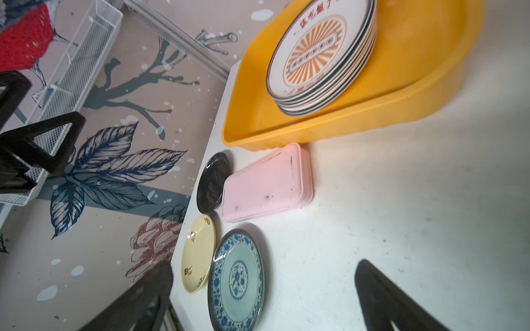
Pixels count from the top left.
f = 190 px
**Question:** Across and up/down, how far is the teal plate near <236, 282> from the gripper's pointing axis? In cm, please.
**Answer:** 4.4 centimeters to the left and 22.2 centimeters down

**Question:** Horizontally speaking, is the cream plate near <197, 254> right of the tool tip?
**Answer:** No

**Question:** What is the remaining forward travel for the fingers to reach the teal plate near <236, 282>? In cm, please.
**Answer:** About 13.4 centimeters

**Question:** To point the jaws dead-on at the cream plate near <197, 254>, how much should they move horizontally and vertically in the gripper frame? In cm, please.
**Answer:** 15.4 centimeters to the left and 29.2 centimeters down

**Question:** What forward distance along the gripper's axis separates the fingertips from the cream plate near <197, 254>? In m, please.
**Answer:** About 0.242 meters

